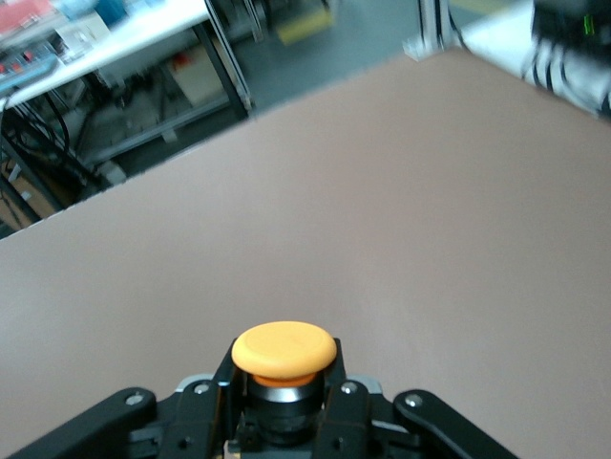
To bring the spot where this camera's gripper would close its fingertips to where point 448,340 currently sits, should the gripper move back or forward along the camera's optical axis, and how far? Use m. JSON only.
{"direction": "forward", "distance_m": 0.140}

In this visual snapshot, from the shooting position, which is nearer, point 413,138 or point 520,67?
point 413,138

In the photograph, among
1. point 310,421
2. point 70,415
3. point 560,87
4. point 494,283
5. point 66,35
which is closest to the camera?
point 310,421

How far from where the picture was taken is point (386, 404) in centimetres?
11.7

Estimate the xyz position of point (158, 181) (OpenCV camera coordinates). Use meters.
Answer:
(-0.249, -0.087, 0.615)

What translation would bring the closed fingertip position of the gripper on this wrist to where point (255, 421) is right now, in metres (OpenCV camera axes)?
(-0.008, 0.004, -0.035)

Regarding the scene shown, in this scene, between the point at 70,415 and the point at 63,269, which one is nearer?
the point at 70,415

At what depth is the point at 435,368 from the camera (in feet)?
0.962

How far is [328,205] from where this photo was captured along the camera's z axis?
45.2 centimetres

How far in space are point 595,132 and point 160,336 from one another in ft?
1.707

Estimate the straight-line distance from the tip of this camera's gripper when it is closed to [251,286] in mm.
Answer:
248

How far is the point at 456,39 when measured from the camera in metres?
0.604

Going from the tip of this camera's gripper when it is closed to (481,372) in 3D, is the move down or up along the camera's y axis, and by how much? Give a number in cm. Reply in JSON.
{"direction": "down", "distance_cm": 4.4}

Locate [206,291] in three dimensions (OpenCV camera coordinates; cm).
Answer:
(-11.6, 6.6, 42.3)

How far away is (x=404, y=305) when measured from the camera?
0.337 meters

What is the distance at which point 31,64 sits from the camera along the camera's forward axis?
1607mm

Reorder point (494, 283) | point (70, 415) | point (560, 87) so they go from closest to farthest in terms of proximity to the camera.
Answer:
point (494, 283)
point (70, 415)
point (560, 87)

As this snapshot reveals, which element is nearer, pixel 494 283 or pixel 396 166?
pixel 494 283

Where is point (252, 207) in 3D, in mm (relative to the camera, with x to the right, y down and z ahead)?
(-75, -35, 494)

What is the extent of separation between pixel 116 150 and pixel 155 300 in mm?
2540

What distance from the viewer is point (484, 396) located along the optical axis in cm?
27.1

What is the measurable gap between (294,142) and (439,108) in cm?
21.2

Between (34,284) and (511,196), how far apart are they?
25.07 inches

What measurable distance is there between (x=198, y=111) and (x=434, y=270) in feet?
8.379

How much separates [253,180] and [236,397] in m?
0.426

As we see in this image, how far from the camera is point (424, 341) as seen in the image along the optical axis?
310 mm

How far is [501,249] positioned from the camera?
0.343 m
